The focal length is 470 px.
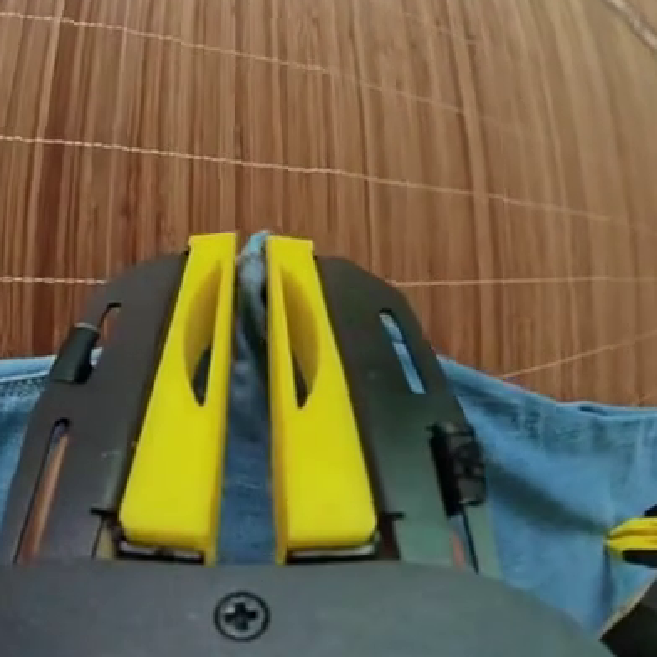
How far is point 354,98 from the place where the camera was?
22.9 centimetres

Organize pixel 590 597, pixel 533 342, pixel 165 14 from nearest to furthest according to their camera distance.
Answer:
pixel 165 14
pixel 533 342
pixel 590 597

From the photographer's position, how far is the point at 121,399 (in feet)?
0.250

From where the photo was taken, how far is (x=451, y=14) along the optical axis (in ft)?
0.930

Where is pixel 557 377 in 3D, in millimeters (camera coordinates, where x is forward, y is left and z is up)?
(344, -173, -41)

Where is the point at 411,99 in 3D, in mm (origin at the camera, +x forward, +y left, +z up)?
(257, -53, 131)

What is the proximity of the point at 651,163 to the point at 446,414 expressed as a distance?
615 mm

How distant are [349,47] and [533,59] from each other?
214mm

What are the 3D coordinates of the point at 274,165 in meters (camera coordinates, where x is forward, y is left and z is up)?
(0.205, 0.024, 0.074)

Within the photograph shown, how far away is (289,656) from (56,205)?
0.164 m

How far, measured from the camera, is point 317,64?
0.711 feet

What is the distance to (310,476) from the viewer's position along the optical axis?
0.074 m

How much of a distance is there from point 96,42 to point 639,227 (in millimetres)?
539

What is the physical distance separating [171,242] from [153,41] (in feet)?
0.298

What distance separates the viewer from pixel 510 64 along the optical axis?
0.321 meters

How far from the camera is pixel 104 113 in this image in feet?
0.523

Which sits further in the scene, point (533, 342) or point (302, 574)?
point (533, 342)

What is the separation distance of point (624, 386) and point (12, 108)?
1.715 ft

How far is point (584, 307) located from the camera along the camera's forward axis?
14.59 inches

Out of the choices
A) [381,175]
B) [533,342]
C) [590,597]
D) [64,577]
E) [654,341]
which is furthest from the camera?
[654,341]

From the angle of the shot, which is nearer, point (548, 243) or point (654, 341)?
point (548, 243)

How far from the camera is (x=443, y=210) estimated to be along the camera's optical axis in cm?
26.9

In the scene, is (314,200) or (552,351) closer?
(314,200)
